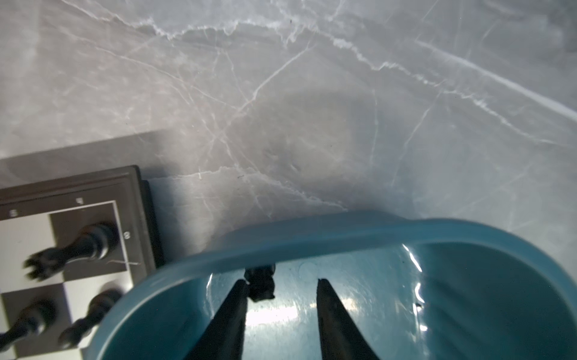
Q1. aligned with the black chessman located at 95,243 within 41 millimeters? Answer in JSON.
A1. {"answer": false}

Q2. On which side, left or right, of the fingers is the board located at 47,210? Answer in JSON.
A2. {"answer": "left"}

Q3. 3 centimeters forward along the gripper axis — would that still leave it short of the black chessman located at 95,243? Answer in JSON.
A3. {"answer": false}

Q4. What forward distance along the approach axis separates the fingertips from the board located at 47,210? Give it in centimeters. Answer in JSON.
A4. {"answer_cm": 2.6}

